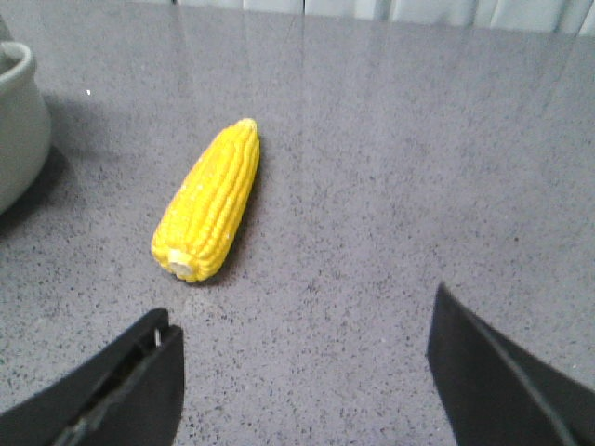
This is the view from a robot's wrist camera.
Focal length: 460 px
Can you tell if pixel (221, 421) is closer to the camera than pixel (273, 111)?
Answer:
yes
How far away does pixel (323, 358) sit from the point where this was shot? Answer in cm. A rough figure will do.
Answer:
29 centimetres
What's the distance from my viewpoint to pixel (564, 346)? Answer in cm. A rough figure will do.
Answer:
30 centimetres
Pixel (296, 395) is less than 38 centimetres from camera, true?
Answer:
yes
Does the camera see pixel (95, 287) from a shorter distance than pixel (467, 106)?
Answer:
yes
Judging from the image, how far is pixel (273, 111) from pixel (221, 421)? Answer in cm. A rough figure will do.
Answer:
32 centimetres
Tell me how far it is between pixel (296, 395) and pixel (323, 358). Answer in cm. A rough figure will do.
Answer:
3 centimetres
